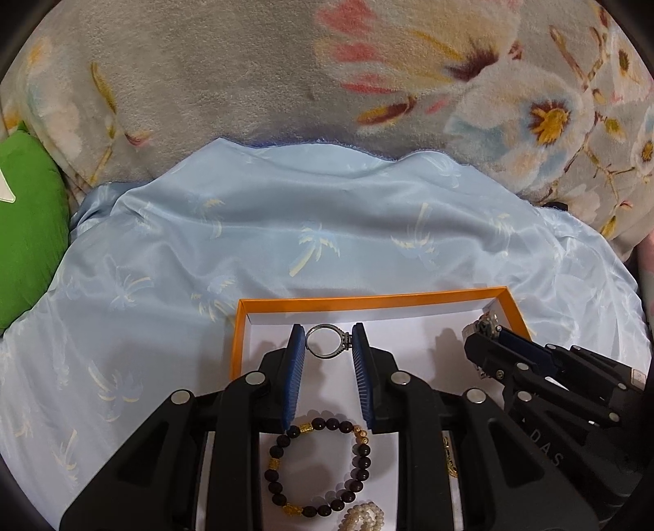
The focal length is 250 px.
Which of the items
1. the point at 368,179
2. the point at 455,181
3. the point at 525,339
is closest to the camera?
the point at 525,339

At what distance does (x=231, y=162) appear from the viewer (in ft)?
0.646

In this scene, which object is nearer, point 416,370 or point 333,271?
point 416,370

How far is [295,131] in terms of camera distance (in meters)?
0.218

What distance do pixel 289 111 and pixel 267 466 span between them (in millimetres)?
273

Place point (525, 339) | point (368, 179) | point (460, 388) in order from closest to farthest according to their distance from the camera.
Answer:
point (525, 339) → point (460, 388) → point (368, 179)

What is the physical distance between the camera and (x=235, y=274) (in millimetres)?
185

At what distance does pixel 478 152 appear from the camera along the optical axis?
225 mm

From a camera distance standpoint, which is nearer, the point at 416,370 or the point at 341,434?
the point at 341,434

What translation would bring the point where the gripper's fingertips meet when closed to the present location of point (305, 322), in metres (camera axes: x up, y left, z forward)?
(-0.004, 0.015, 0.036)

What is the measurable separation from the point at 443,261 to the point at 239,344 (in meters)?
0.166

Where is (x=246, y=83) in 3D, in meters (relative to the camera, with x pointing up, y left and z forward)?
(0.159, 0.071, 0.170)

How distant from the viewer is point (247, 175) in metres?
0.193

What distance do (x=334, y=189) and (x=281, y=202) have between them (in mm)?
44

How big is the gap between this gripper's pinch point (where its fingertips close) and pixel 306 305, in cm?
3.0

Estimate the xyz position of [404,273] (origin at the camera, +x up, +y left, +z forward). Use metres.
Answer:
(-0.007, -0.061, 0.191)

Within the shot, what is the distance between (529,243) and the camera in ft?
0.617

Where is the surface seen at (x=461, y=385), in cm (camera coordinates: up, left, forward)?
(-8.4, -9.4, 14.3)

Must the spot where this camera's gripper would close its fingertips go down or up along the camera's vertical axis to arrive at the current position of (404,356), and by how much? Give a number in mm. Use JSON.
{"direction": "down", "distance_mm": 29}

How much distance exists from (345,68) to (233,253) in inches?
7.16

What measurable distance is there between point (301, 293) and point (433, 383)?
115 mm

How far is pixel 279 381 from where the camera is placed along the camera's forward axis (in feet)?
0.257

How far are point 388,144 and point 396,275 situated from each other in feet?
0.446

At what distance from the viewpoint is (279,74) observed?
0.166 m

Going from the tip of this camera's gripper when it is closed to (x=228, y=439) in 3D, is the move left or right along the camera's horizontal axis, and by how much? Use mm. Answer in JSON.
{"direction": "left", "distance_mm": 25}

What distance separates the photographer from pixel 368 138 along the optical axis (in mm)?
223
